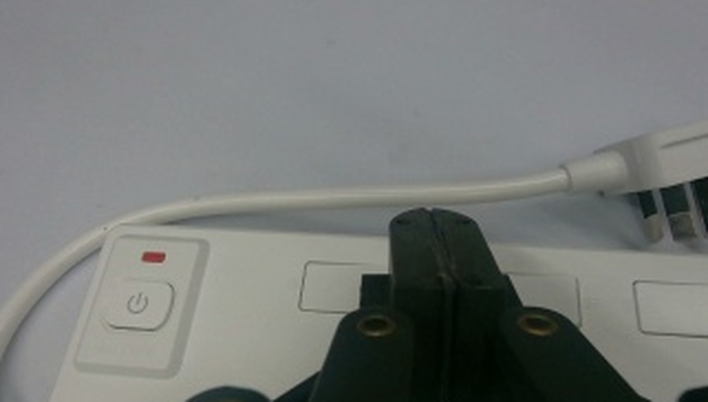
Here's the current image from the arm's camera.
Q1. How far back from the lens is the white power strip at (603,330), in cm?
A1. 11.6 cm.

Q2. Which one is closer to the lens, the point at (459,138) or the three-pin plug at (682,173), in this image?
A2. The three-pin plug at (682,173).

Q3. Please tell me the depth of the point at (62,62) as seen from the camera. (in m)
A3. 0.220 m.

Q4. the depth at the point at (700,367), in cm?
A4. 10.9 cm.

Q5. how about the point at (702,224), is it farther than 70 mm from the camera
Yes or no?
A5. Yes.

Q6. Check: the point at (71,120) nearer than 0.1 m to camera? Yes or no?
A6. No.

